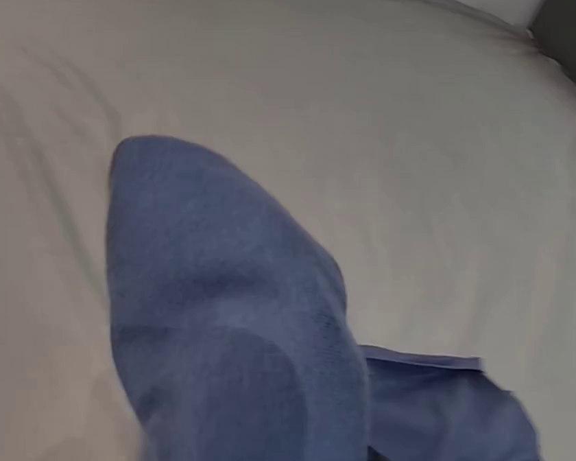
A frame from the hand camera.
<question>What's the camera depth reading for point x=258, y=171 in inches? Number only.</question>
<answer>15</answer>
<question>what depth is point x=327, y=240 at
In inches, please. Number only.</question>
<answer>13</answer>
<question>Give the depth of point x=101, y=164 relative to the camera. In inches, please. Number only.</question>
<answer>13</answer>
